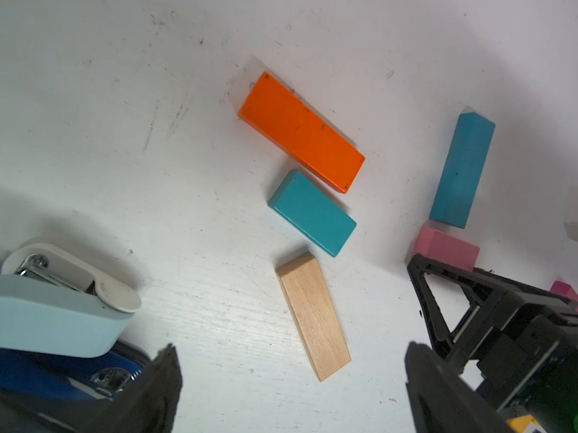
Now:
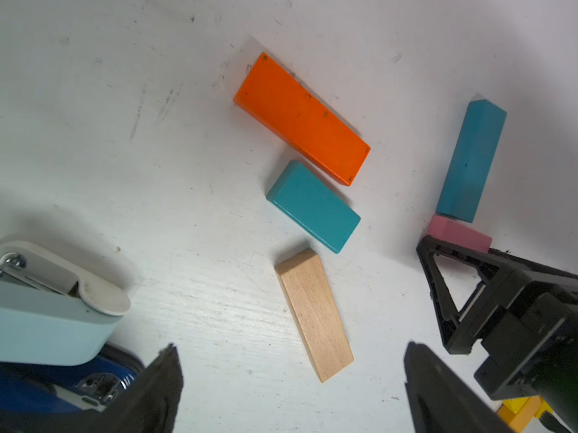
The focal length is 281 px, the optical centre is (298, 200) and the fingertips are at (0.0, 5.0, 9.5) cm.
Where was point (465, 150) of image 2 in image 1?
[456, 159]
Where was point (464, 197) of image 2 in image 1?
[456, 206]
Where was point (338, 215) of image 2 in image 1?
[335, 221]
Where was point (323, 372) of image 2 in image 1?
[322, 372]
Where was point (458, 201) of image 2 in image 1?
[450, 209]
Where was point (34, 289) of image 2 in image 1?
[56, 286]
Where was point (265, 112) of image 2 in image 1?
[267, 126]
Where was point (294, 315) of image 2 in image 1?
[294, 316]
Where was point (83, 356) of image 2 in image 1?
[99, 349]
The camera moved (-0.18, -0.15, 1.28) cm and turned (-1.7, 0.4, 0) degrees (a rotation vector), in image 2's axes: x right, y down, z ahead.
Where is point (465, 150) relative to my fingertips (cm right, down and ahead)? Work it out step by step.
Match in image 1: (456, 159)
Lens distortion: small
Without the rotation = (456, 159) rotated by (1.7, -0.4, 0) degrees = (454, 151)
Disparity in x = 454 - 465 = -11 px
Pixels from centre = 454 - 298 = 156 px
Depth = (focal length * move right - pixels from centre * move ahead) / disparity = (281 * (-0.18) - 156 * 1.28) / (-11) = (-50.58 - 199.68) / (-11) = -250.26 / (-11) = 22.8 cm
Right of the camera ≈ 13.5 cm
Down from the camera ≈ -3.8 cm
From the fingertips = (right, down, depth) - fingertips = (13.5, -3.8, 22.8) - (0.0, 5.0, 9.5) = (13.5, -8.8, 13.3) cm
If I closed now, would that point be between the fingertips? no
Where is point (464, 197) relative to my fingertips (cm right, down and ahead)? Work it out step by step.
Match in image 1: (456, 206)
Lens distortion: small
Without the rotation = (456, 206) rotated by (1.7, -0.4, 0) degrees = (453, 198)
Disparity in x = 453 - 464 = -11 px
Pixels from centre = 453 - 298 = 155 px
Depth = (focal length * move right - pixels from centre * move ahead) / disparity = (281 * (-0.18) - 155 * 1.28) / (-11) = (-50.58 - 198.4) / (-11) = -248.98 / (-11) = 22.6 cm
Right of the camera = (x - centre x) * depth / focal length = (464 - 298) * 22.6 / 281 = 13.4 cm
Down from the camera = (y - centre y) * depth / focal length = (197 - 200) * 22.6 / 281 = -0.2 cm
From the fingertips = (right, down, depth) - fingertips = (13.4, -0.2, 22.6) - (0.0, 5.0, 9.5) = (13.4, -5.2, 13.1) cm
If I closed now, would that point be between the fingertips? no
